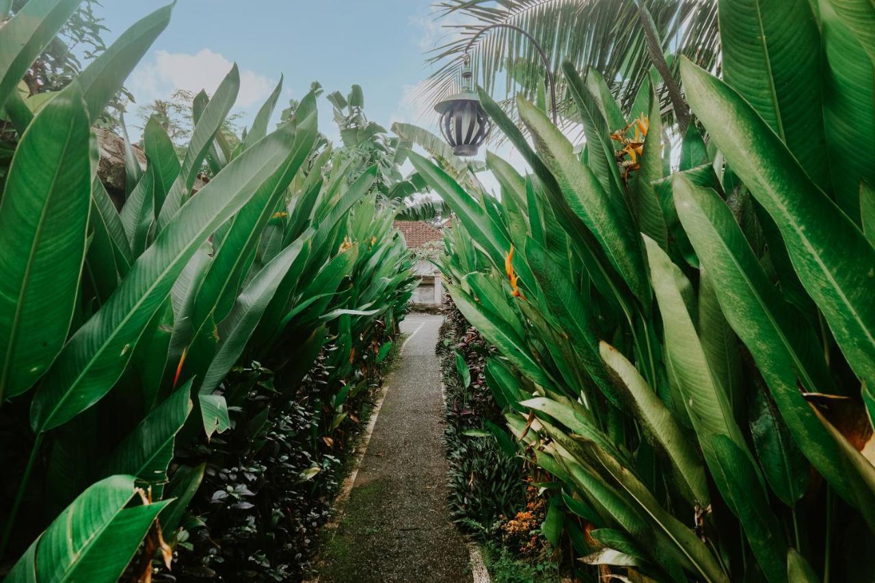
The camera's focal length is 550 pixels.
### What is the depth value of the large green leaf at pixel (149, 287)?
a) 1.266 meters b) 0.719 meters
a

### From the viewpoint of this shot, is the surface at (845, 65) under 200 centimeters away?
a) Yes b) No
a

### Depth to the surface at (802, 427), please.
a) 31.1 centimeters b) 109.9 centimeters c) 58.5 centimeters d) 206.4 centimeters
b

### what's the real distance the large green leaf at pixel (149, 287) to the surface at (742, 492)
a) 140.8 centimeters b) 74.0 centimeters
a

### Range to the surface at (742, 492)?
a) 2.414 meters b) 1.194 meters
b

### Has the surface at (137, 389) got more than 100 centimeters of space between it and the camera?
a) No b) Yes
b

